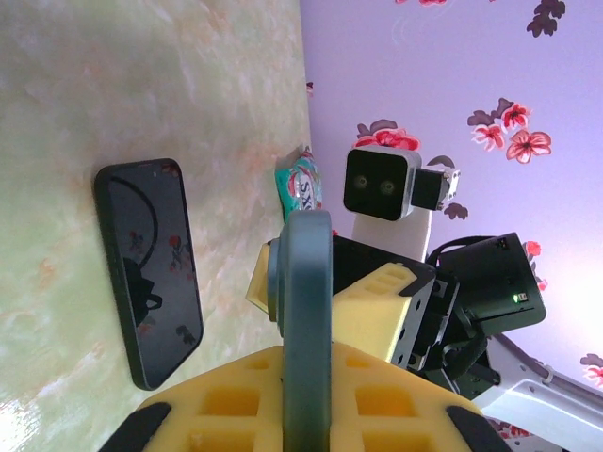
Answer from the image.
real length of the black phone @ [146, 273]? Give it in cm. No need to be exact. Format: JSON Answer: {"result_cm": 15}
How far is the thin slate-blue phone case @ [306, 282] from where the picture was taken? Give it in cm. No need to be exact. Format: JSON Answer: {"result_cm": 6}
